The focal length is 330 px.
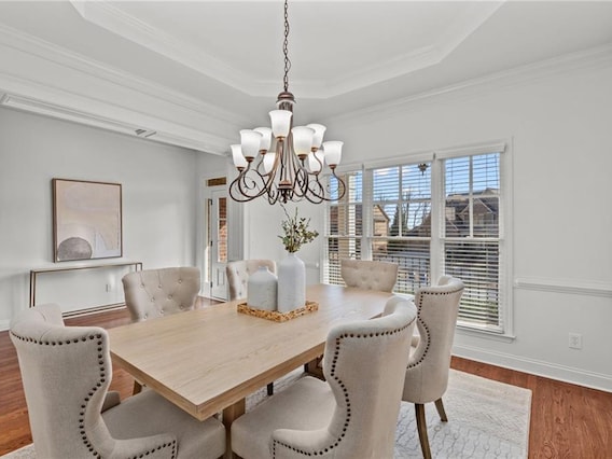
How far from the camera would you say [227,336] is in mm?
1671

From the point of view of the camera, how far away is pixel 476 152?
10.6 ft

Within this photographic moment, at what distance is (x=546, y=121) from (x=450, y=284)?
2.16 m

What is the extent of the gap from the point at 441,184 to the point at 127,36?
122 inches

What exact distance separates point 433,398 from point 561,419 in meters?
1.18

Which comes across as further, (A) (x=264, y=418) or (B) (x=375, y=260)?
(B) (x=375, y=260)

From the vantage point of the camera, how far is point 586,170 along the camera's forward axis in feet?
9.04

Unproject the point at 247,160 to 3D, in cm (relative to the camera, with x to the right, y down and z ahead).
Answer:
(-37, -44, 204)

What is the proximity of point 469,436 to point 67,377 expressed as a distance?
2.19 metres

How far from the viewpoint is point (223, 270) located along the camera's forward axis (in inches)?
221

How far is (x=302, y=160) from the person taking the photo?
201cm

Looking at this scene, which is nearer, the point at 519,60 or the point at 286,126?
the point at 286,126

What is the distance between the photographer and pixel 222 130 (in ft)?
13.1

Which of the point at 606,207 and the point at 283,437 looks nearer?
the point at 283,437

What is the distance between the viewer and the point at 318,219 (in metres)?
4.33

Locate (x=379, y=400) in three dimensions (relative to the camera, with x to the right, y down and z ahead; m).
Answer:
(0.24, 0.55, 1.07)

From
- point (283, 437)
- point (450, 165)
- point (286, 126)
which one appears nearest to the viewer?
point (283, 437)

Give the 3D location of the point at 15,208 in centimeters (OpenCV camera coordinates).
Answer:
(-375, -27, 407)

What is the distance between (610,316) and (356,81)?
297 cm

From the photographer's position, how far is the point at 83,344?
3.00 feet

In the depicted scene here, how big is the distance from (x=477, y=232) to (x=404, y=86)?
161 cm

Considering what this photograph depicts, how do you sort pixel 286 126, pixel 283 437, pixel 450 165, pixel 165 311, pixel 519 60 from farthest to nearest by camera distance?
pixel 450 165 > pixel 519 60 > pixel 165 311 > pixel 286 126 > pixel 283 437

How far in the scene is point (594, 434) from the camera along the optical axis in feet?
6.92
